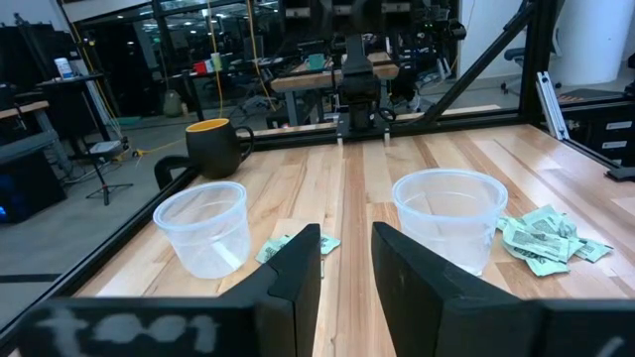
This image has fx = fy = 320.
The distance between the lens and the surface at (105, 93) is 4.74 m.
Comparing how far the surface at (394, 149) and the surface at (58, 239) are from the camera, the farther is the surface at (58, 239).
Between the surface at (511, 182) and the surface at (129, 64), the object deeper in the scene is the surface at (129, 64).
